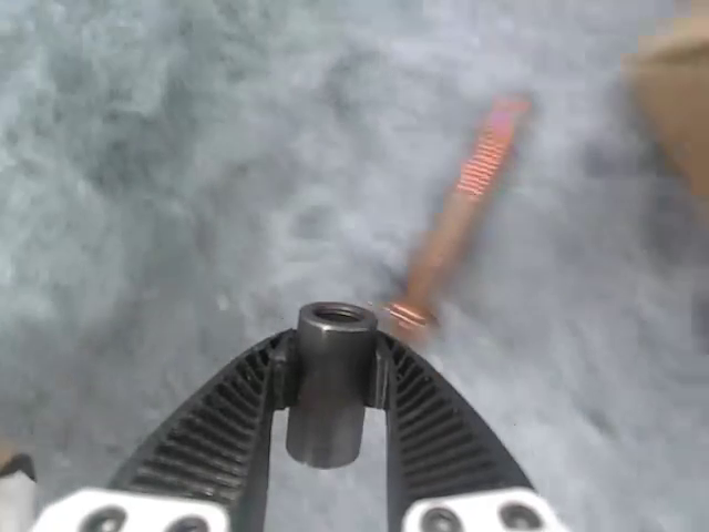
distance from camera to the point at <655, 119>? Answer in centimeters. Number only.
14.0
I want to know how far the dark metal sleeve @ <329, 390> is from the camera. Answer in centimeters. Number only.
11.6
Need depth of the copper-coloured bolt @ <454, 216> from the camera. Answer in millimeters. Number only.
149
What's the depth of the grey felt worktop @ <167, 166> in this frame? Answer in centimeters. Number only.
14.8
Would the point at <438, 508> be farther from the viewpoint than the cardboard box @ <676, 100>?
No.
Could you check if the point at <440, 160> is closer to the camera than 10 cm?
No.
